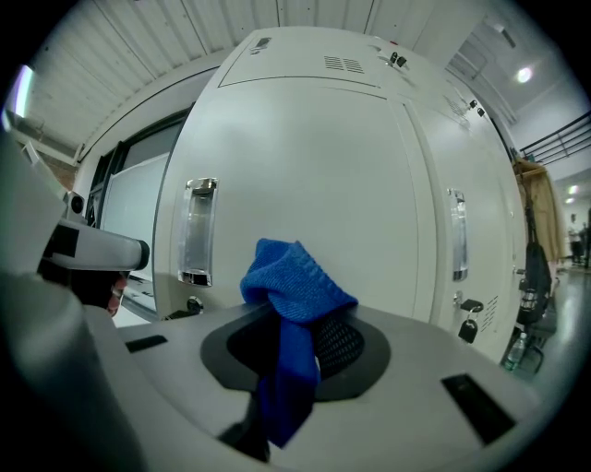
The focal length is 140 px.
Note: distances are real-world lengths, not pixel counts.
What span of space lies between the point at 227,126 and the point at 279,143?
0.074 metres

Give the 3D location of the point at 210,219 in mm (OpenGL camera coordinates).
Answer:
(-83, 12, -123)

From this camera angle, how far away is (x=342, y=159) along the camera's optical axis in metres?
0.125

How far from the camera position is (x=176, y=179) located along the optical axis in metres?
0.129

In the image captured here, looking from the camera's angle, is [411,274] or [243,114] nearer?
[411,274]

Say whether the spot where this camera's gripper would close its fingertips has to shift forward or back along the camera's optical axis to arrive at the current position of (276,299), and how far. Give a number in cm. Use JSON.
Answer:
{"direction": "back", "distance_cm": 2.2}

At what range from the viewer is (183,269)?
0.387 feet

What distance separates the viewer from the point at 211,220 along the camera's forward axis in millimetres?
122

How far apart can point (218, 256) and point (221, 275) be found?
0.017 meters

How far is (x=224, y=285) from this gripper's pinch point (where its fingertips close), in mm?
60

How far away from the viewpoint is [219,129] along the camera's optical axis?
13.4 cm

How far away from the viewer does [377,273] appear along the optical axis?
11.5cm

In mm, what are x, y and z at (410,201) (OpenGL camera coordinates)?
(119, 32, -120)

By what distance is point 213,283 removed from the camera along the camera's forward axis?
11.7 centimetres

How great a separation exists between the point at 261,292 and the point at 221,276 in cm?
5.2

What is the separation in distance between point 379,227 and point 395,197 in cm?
3.8

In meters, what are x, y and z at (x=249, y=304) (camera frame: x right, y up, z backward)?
(-0.032, -0.050, -0.088)

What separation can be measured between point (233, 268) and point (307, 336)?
0.274 feet

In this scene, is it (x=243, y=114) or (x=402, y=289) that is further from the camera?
(x=243, y=114)

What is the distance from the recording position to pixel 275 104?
0.135 m

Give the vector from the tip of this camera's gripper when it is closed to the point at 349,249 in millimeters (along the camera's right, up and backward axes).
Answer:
(54, 38, -11)

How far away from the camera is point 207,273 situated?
117mm

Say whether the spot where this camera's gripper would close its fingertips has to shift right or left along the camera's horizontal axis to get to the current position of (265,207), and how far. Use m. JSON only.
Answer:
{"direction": "left", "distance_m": 0.021}

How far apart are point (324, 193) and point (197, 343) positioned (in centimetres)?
13.2
